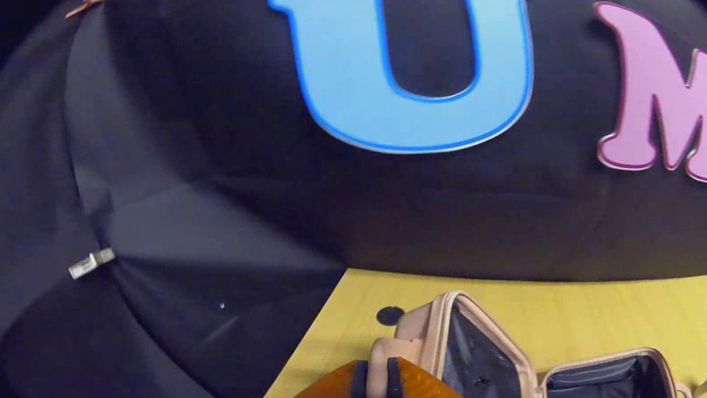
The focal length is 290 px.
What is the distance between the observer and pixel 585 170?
0.951 feet

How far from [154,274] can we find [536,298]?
741 millimetres

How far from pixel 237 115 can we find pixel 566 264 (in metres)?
0.620

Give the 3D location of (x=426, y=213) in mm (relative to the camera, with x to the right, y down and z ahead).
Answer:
(111, 24, 419)

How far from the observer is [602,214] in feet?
1.028

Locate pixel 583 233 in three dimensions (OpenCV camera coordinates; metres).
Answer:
(0.369, 0.052, 0.347)

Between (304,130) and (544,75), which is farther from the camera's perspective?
(304,130)

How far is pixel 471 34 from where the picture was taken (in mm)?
256

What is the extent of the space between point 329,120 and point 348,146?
48 mm

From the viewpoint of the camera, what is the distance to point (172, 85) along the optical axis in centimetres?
38.6

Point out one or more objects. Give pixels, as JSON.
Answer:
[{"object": "suitcase handle", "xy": [378, 353]}, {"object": "lid", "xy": [476, 348]}]

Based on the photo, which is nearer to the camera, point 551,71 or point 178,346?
point 551,71

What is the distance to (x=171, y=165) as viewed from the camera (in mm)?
444

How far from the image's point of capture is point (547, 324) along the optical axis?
1.219 feet

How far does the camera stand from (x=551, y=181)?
1.046ft

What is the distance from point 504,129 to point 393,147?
0.470ft

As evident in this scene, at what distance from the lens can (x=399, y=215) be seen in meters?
0.436
